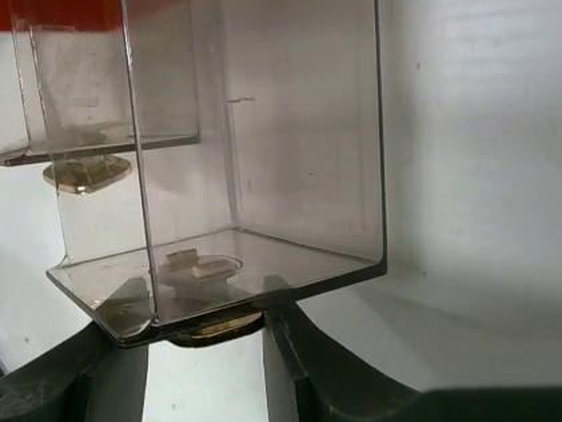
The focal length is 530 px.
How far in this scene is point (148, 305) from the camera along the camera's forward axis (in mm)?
122

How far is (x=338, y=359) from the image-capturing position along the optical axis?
3.60 inches

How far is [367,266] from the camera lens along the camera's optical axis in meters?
0.139

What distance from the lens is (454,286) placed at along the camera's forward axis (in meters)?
0.129

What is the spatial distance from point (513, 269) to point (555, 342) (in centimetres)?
1.7

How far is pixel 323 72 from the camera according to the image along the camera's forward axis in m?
0.143

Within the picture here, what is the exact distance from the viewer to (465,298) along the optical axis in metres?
0.127

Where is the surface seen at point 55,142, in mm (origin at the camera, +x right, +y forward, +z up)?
(-81, 182, 25)

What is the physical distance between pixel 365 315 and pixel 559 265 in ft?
0.183

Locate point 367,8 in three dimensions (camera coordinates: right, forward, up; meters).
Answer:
(0.021, 0.133, 0.049)

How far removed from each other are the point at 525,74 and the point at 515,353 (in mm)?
59

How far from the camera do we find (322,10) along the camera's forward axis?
0.140 m

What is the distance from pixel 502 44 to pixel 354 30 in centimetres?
3.8

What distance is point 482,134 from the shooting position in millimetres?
118

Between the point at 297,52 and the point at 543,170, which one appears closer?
the point at 543,170

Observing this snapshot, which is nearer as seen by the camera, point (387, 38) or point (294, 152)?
point (387, 38)

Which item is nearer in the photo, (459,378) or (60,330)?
(459,378)
